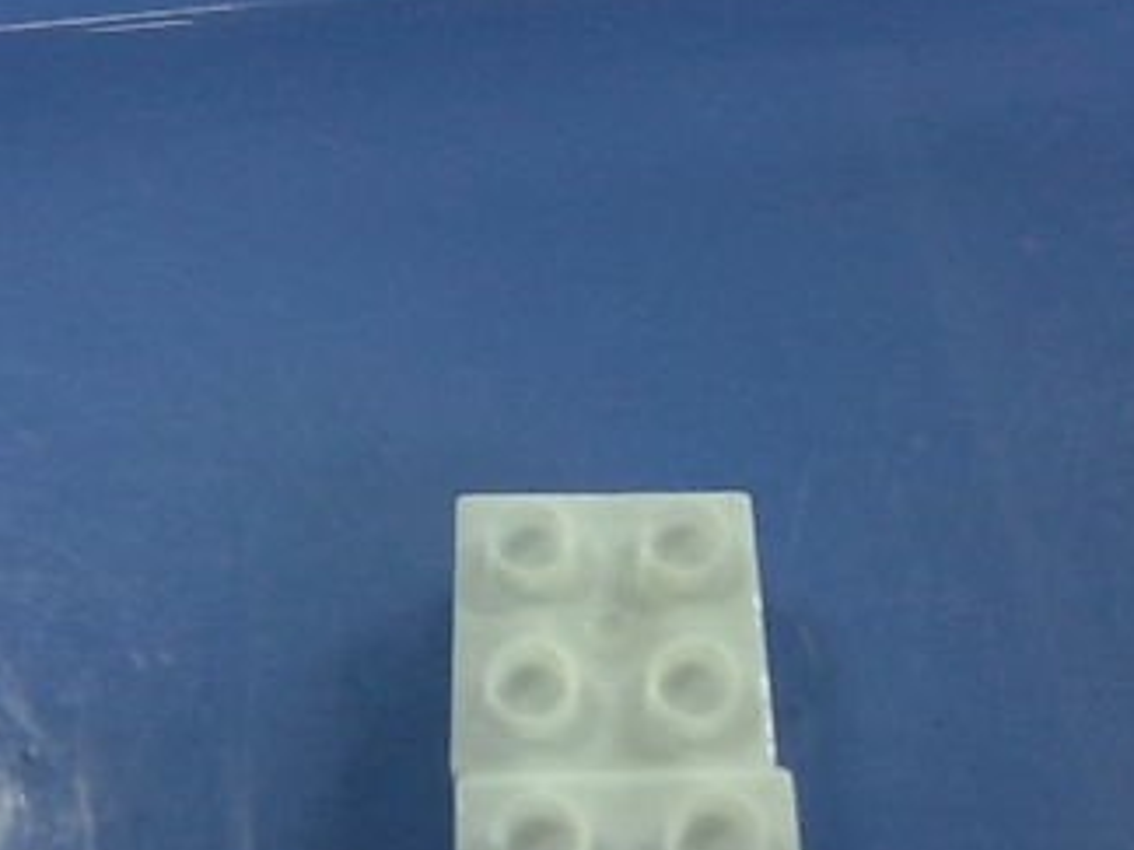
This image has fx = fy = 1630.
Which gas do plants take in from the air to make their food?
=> Carbon dioxide
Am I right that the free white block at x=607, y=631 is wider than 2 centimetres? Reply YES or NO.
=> YES
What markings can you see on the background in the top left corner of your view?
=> There are thin, pale, slightly slanted lines there.
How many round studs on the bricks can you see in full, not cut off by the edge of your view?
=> Four
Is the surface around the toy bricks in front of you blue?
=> Yes, the surface around them is blue.
